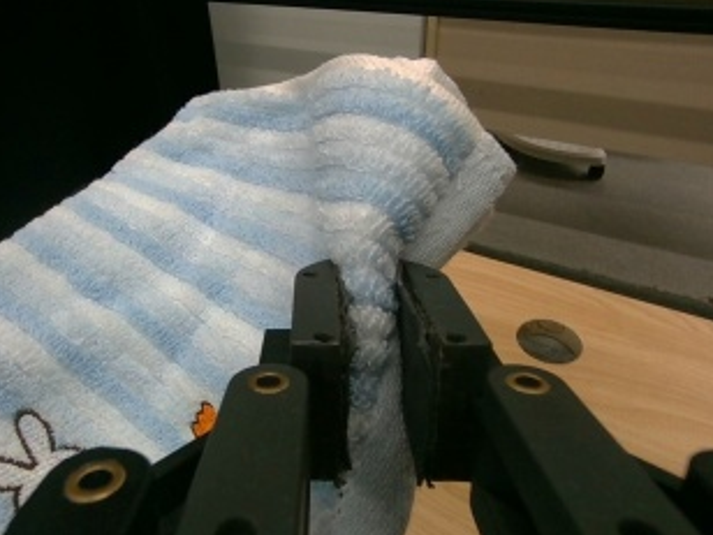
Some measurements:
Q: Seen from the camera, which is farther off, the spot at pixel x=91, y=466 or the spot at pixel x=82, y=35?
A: spot at pixel x=82, y=35
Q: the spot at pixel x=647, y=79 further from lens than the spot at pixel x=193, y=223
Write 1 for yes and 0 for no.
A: 1
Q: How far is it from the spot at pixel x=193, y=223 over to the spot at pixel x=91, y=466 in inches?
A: 4.1
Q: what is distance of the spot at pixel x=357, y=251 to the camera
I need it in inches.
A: 4.2
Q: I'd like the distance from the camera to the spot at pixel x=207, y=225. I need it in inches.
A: 5.9
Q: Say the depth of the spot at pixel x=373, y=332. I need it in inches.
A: 3.8
